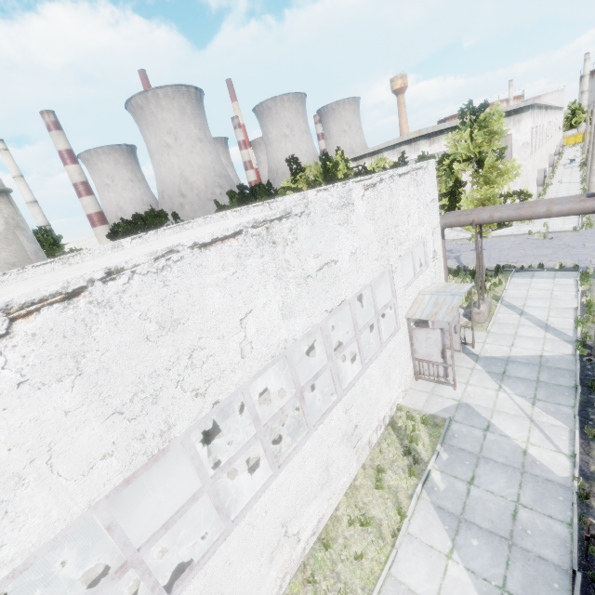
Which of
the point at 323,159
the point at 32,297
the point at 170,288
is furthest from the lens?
the point at 323,159

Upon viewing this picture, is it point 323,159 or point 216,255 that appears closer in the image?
point 216,255

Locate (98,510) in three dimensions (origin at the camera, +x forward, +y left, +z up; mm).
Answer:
(3986, 2672, -2859)

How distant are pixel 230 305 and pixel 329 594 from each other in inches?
268

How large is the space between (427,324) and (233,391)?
12856mm

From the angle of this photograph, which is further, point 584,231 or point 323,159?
point 584,231

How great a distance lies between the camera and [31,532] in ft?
11.3

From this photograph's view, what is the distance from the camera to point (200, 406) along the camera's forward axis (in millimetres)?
4992

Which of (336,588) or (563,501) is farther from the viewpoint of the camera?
(563,501)

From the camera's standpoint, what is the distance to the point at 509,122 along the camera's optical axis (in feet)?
89.4

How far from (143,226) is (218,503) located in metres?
29.8

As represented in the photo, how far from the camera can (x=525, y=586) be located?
19.5ft

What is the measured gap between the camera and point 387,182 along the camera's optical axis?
950 cm

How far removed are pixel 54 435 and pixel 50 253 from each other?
24.7 m

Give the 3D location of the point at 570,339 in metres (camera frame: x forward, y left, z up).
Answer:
(12.08, -11.08, -1.72)

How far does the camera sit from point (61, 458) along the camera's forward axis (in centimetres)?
363

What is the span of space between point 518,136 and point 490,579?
3371cm

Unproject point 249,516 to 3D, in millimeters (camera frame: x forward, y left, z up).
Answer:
(5934, 955, -4367)

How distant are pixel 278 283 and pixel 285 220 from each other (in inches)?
52.1

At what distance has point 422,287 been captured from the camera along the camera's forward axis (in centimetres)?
1227

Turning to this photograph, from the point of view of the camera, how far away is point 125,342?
4098mm

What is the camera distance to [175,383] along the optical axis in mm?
4648

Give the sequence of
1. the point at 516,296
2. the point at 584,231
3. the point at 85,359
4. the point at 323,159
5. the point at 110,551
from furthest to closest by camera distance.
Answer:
the point at 584,231, the point at 323,159, the point at 516,296, the point at 110,551, the point at 85,359
